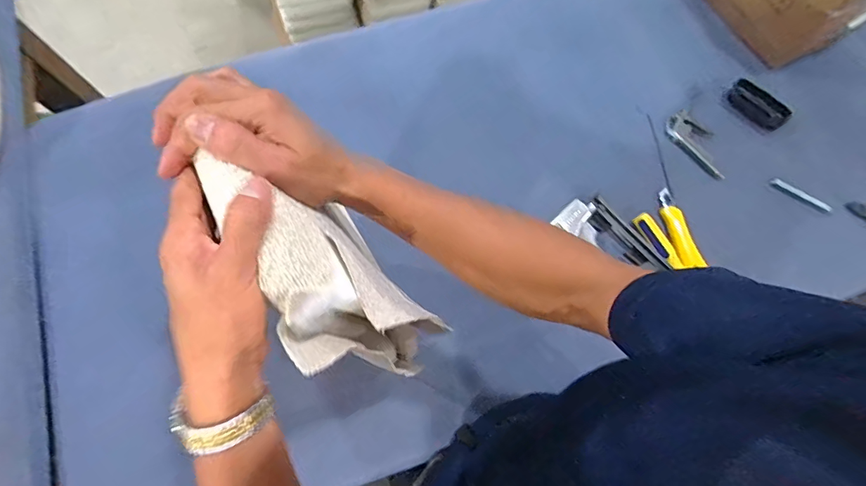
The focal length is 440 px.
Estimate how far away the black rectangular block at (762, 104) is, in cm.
79.7
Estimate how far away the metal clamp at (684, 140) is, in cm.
78.9
